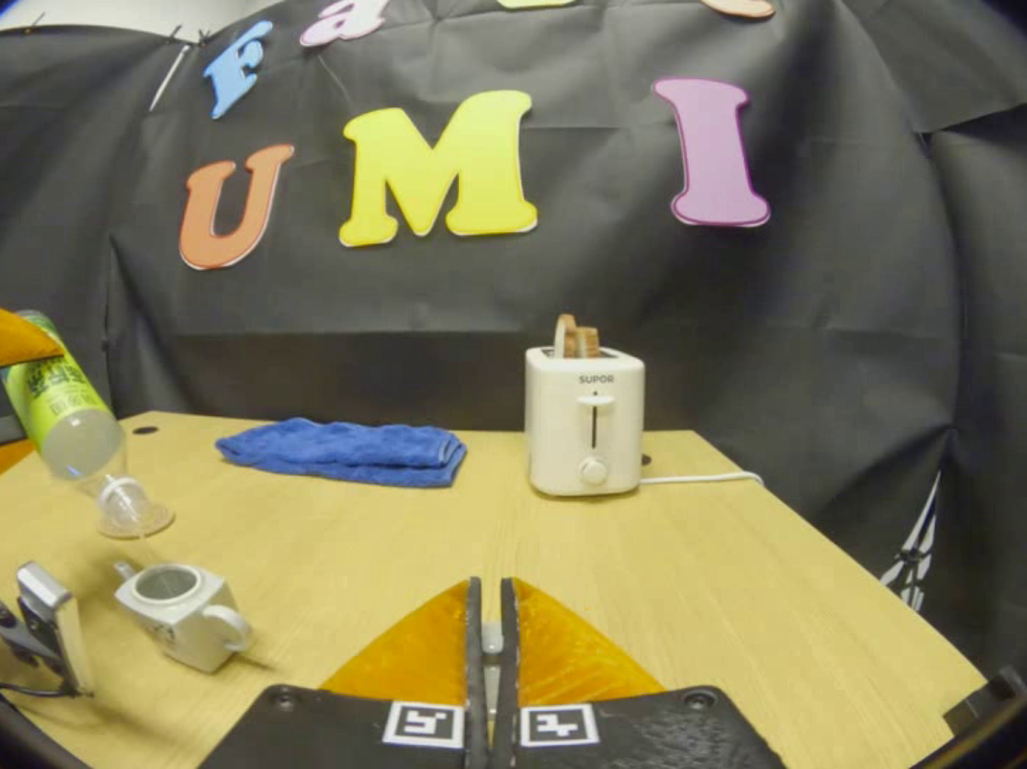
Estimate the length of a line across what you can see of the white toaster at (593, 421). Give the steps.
Physical size: about 12.9 cm
Edges: (524, 421), (642, 421)
Size in the image = 642 - 524 = 118 px
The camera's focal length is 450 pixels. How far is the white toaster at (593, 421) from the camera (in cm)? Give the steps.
Distance from the camera = focal length * physical size / size in the image = 450 * 12.9 / 118 = 49.2 cm
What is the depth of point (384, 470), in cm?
55.4
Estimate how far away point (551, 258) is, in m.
0.68
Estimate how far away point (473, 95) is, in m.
0.67
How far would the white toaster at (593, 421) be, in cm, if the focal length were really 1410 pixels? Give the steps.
Distance from the camera = focal length * physical size / size in the image = 1410 * 12.9 / 118 = 154.1 cm
